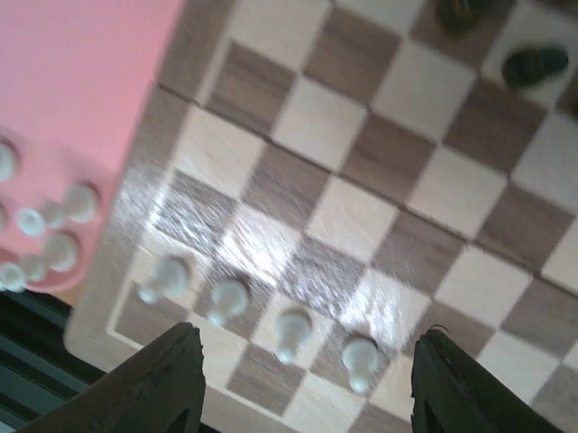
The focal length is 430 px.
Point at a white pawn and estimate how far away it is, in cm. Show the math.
Pixel: (361, 353)
Edges: (346, 365), (377, 365)
Apparent span = 377 - 346 = 31 px
Actual span ≈ 1.4 cm
Depth = focal length · actual span / apparent span = 430 · 1.4 / 31 = 19.4 cm
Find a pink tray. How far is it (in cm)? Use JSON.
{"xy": [65, 21], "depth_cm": 19.7}
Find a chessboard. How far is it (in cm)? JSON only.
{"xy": [357, 170], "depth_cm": 17.3}
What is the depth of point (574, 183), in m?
0.164
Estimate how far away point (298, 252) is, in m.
0.184
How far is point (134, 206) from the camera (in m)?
0.190
